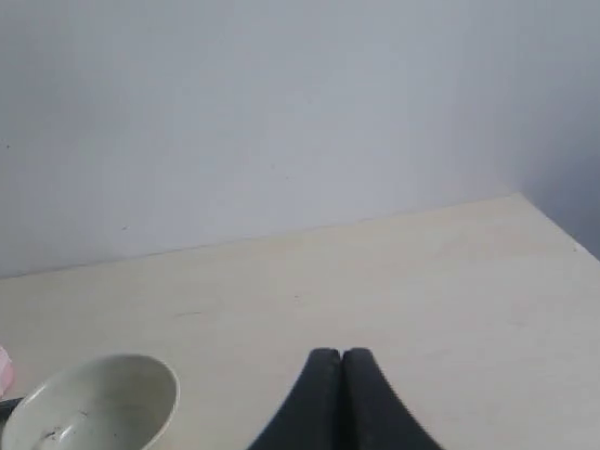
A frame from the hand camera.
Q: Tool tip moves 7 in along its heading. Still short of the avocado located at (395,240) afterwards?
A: I can't see the avocado here.
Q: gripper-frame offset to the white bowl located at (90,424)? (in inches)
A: 8.0 in left, then 8.9 in down, then 10.5 in forward
